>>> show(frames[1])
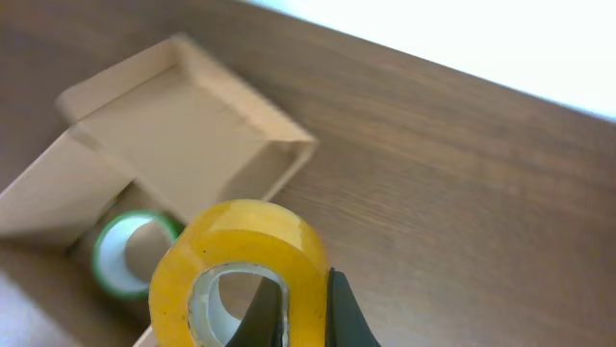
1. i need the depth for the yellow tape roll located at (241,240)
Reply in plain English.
The distance between the lens and the yellow tape roll located at (241,240) is 80 mm.
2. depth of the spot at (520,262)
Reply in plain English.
Relative to the camera, the spot at (520,262) sits at a depth of 385 mm.
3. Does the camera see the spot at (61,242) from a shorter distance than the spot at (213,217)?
No.
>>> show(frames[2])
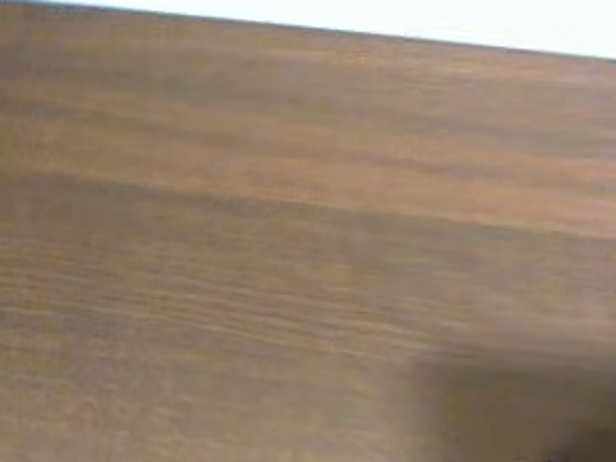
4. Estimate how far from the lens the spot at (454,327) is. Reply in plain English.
From the lens, the spot at (454,327) is about 498 mm away.
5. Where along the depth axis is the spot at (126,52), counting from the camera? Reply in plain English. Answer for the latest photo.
The depth of the spot at (126,52) is 535 mm.
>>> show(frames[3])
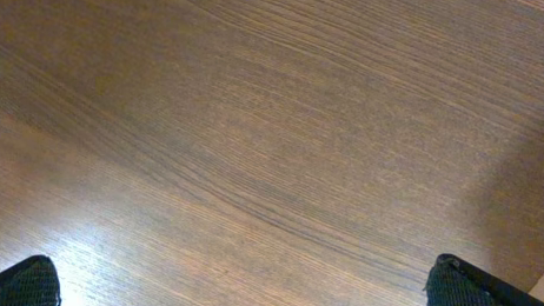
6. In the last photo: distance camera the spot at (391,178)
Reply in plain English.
Judging by eye, the spot at (391,178) is 360 mm from the camera.
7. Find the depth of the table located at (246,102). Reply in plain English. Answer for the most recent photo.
Looking through the camera, the table located at (246,102) is about 364 mm away.
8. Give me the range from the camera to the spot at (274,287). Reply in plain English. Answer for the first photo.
Seen from the camera, the spot at (274,287) lies at a depth of 80 mm.
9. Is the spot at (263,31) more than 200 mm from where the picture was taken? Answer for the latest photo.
Yes.
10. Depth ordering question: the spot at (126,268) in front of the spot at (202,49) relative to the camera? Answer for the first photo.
Yes.
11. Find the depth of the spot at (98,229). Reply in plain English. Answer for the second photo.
The camera is separated from the spot at (98,229) by 486 mm.
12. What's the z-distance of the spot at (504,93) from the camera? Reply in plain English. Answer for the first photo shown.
From the lens, the spot at (504,93) is about 433 mm away.
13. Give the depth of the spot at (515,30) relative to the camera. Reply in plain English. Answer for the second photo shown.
Along the camera's viewing axis, the spot at (515,30) is 554 mm out.
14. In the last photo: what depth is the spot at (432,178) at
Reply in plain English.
Seen from the camera, the spot at (432,178) lies at a depth of 357 mm.
